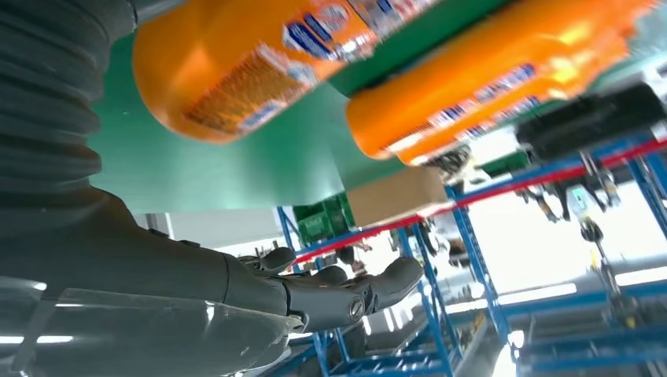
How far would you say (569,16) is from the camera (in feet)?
0.90

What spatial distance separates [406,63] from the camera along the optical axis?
1.194 ft
